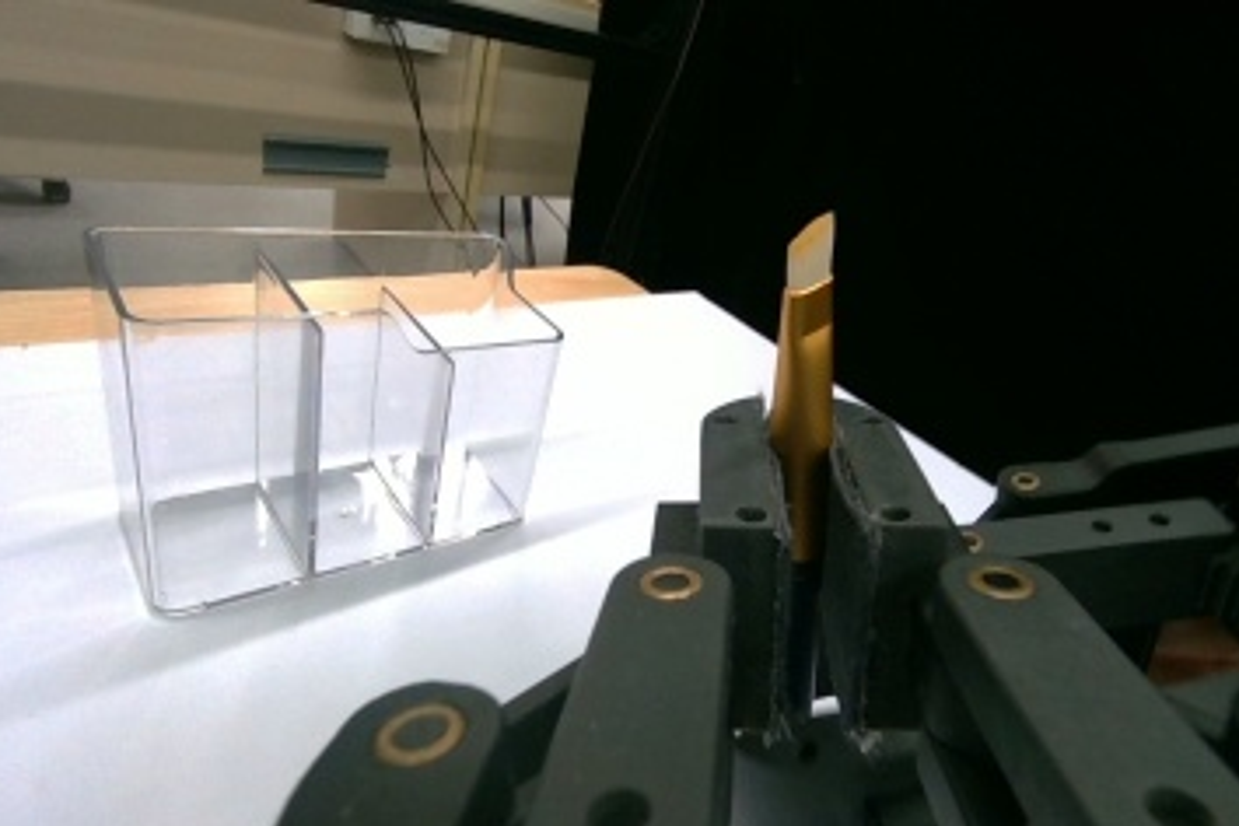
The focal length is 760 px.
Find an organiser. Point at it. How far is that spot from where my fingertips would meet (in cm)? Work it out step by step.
Where the fingertips would meet: at (779, 470), depth ~ 11.4 cm
Organiser: at (330, 358), depth ~ 21.7 cm
Forward = object depth - fingertip depth = 21.7 - 11.4 = 10.3 cm
Right of the fingertips ~ -12.0 cm
Down from the fingertips ~ -2.5 cm
Straight-line distance = sqrt(forward**2 + right**2 + down**2) = sqrt(10.3**2 + (-12.0)**2 + (-2.5)**2) = 16.0 cm
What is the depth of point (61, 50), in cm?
104.3
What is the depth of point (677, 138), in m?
1.330
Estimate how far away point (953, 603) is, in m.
0.069
